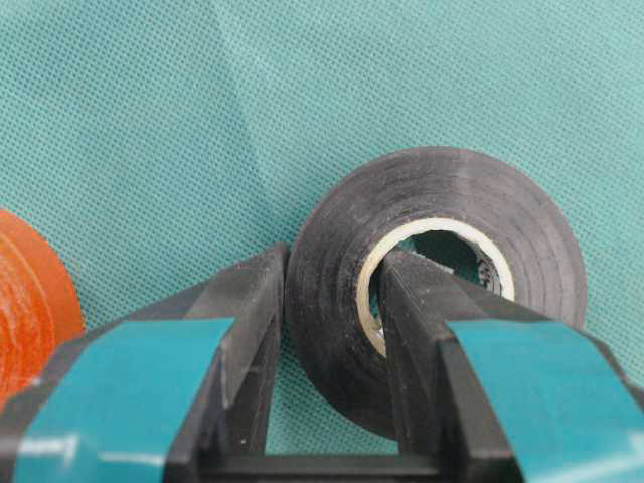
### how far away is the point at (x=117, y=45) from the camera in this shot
Roughly 17.3 cm

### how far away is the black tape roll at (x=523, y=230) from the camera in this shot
Roughly 15.6 cm

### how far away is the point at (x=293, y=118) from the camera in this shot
Roughly 17.4 cm

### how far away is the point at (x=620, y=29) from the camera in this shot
Roughly 17.3 cm

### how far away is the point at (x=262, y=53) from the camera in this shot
Roughly 17.3 cm

